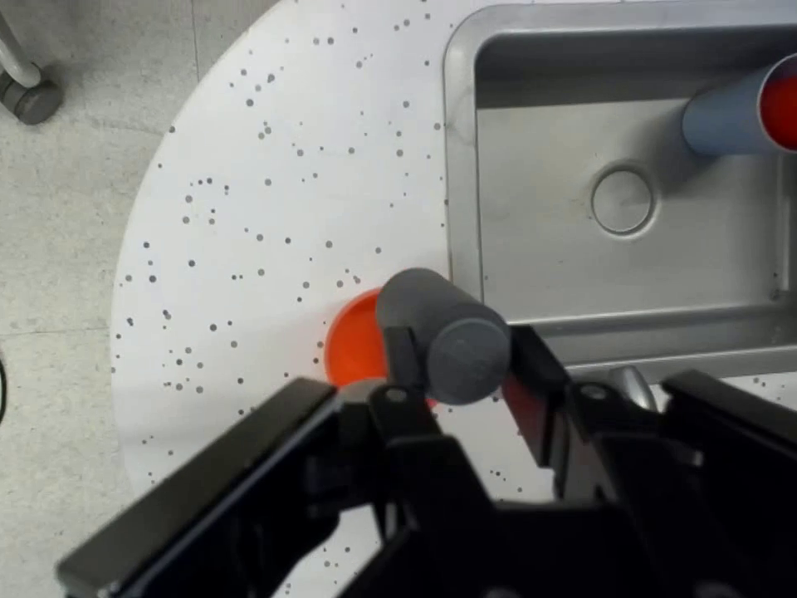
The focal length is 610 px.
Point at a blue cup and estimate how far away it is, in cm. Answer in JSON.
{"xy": [725, 120], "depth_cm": 33.0}
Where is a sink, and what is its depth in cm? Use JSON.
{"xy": [461, 183], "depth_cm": 28.7}
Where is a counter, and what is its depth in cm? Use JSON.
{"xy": [297, 274], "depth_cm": 28.9}
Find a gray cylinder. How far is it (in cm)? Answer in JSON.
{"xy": [431, 303], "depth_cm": 17.5}
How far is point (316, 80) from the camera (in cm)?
27.8
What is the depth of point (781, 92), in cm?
30.0
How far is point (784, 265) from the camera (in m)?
0.385
